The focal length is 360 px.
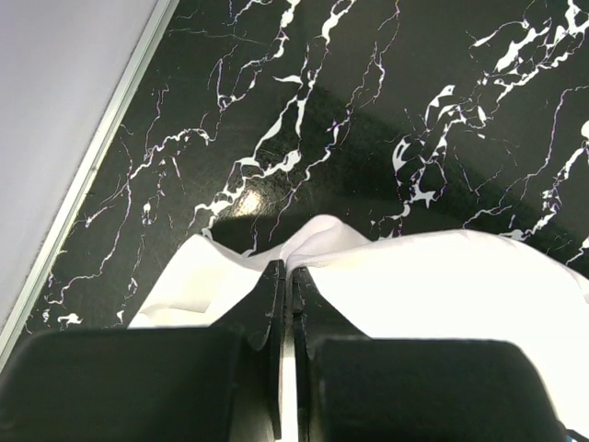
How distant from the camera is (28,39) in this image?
230mm

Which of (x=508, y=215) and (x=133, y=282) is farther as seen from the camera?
(x=133, y=282)

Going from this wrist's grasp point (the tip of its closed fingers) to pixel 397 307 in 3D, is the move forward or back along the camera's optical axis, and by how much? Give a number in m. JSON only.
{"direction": "forward", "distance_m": 0.119}

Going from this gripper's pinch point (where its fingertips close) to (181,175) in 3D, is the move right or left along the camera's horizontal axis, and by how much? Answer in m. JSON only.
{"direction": "left", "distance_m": 0.095}

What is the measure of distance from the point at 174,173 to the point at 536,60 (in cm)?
30.1

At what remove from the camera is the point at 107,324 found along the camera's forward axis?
330mm

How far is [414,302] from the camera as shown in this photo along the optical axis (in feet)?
0.881

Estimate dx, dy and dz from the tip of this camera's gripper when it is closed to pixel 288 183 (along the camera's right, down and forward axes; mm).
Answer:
(-4, -53, 150)

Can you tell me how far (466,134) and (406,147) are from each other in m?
0.048

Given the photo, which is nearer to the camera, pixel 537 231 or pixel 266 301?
pixel 266 301

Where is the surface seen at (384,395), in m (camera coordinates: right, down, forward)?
(0.008, 0.015, 0.031)

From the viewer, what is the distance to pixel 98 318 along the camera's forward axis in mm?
330

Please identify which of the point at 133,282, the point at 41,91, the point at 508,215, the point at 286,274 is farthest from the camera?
the point at 133,282

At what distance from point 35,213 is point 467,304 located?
0.367 metres

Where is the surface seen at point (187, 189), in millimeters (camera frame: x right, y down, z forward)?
(-93, -30, 306)

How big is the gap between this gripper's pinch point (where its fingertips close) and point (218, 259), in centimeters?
14.3

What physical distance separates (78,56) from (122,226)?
0.139 meters

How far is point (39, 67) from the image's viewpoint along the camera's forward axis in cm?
24.8

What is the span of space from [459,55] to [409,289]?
18.4 centimetres

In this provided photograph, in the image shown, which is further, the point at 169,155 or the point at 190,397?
the point at 169,155

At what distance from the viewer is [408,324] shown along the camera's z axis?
275mm

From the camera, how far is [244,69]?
0.944 ft

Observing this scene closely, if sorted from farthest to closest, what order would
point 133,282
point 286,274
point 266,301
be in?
1. point 133,282
2. point 286,274
3. point 266,301

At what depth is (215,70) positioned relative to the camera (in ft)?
0.949

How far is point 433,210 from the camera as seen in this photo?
0.964 feet

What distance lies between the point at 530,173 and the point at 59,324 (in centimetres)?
43.4

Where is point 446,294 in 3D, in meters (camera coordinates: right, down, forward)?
(0.114, 0.053, 0.270)
